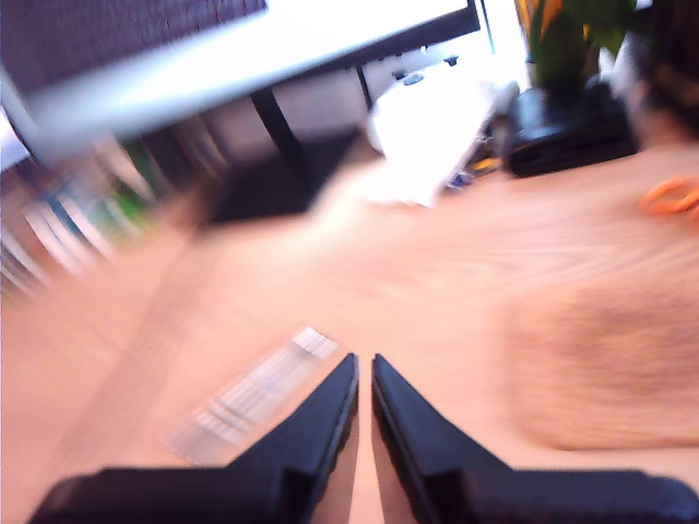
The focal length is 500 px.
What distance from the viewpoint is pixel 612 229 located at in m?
0.309

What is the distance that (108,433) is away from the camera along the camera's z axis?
1.189ft

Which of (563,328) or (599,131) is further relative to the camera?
(599,131)

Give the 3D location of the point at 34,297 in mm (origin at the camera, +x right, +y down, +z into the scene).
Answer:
(-404, 45, 628)

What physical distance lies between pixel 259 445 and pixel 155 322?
0.407 metres

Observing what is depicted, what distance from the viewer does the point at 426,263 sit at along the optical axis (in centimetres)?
35.8

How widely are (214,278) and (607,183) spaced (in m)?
0.340

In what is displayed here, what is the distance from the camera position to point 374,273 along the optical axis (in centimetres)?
37.4

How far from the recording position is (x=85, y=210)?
0.655 m

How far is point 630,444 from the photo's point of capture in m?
0.204

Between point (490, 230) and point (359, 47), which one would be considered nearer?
point (490, 230)

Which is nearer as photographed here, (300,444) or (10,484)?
(300,444)

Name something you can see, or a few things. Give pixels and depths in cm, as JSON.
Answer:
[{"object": "laser pointer", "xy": [260, 394], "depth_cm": 32.5}]

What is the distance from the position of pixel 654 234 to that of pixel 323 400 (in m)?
0.265

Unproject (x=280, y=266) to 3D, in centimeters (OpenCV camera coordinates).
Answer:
(-6.8, 0.4, 44.1)

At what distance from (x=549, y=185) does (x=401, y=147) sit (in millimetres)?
135

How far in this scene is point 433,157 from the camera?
1.386 ft

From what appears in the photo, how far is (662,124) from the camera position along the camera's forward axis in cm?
37.6
